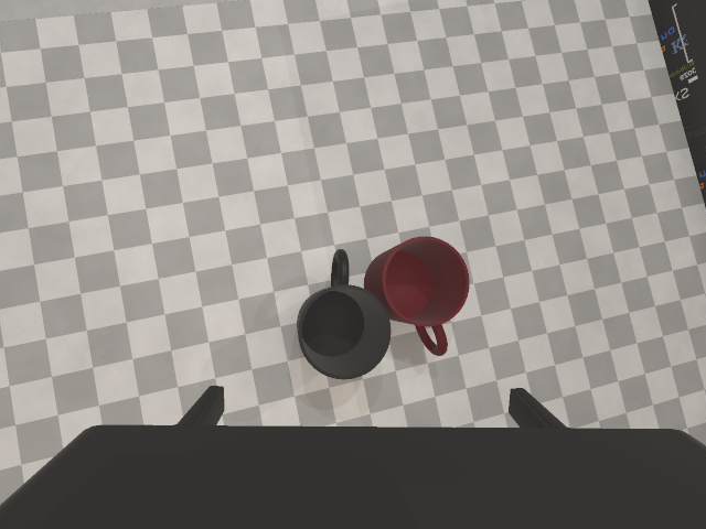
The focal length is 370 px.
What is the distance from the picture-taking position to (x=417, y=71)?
46.4 centimetres

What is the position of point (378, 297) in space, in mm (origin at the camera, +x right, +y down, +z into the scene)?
(25, 32, 363)

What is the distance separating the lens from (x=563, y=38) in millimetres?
502

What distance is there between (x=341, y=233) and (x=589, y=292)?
319 mm

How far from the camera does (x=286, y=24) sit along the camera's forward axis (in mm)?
442

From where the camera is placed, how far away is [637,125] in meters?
0.507

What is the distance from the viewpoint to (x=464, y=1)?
1.586 ft

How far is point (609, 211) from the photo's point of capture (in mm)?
488

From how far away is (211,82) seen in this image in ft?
1.383

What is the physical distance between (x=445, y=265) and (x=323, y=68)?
0.899 feet

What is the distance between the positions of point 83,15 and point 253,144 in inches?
9.16

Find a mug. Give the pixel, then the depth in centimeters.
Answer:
(343, 326), 41.5 centimeters

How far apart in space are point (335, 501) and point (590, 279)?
0.514 meters

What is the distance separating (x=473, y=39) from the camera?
48.0cm

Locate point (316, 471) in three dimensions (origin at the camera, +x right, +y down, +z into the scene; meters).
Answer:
(-0.006, 0.036, 0.064)
